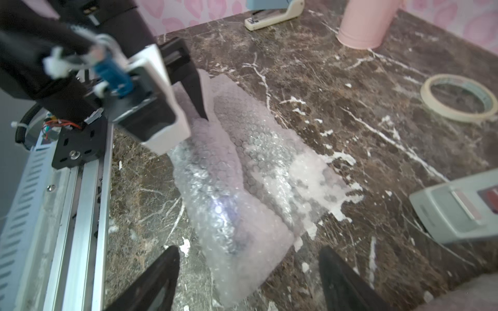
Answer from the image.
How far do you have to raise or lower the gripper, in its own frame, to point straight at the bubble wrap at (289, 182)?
down 43 mm

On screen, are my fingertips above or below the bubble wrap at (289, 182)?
below

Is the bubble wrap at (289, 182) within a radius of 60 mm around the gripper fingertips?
no

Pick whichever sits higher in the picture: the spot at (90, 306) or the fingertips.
the fingertips

